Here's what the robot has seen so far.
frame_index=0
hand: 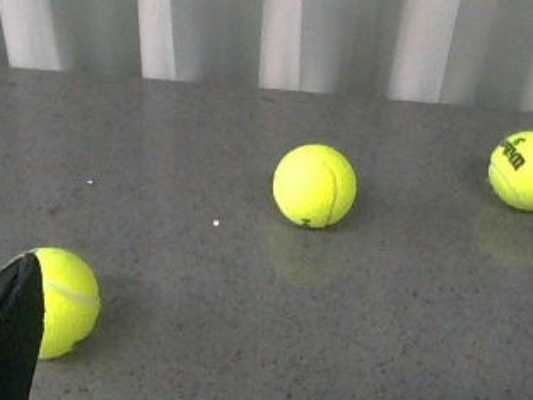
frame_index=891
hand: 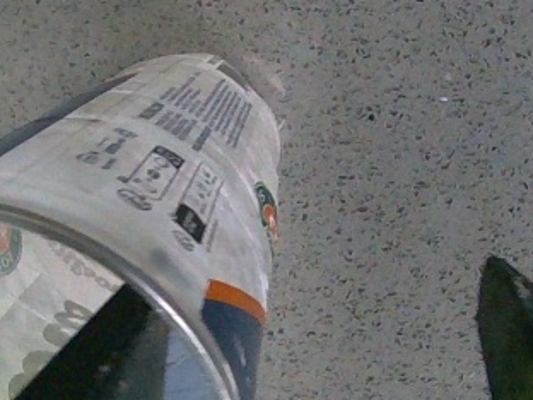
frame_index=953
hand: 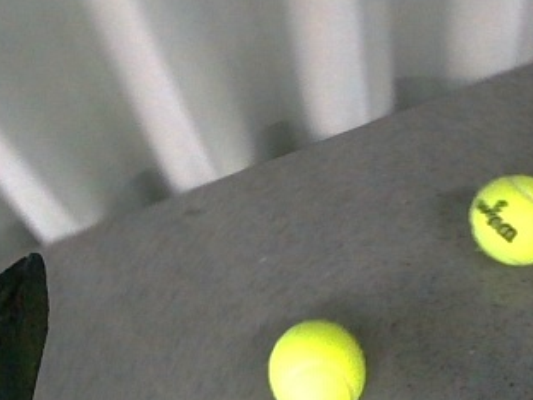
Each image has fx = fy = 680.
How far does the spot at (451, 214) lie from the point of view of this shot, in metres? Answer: 0.582 m
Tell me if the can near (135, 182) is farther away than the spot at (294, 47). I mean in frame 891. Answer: no
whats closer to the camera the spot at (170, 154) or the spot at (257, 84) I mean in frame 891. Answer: the spot at (170, 154)
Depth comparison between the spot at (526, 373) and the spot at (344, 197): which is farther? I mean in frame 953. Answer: the spot at (344, 197)
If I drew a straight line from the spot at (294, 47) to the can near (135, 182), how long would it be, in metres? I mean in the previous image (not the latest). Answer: 0.180 m
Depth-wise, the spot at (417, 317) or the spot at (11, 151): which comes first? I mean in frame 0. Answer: the spot at (417, 317)
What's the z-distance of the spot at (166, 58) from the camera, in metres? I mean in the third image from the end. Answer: 0.747 m
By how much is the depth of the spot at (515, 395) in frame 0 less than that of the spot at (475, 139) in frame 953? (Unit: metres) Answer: 0.188 m
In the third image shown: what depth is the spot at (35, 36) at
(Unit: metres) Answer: 0.464 m
